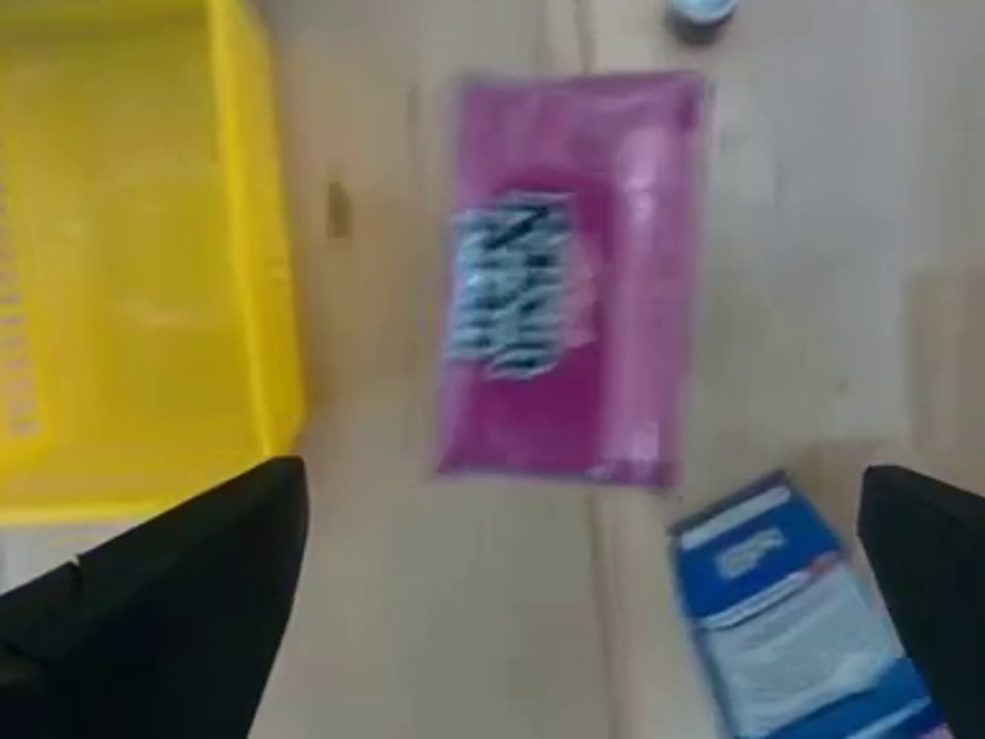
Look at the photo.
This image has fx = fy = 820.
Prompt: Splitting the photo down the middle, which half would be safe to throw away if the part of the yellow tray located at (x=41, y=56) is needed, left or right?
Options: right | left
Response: right

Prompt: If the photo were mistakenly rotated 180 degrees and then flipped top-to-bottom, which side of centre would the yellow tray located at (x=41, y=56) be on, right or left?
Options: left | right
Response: right

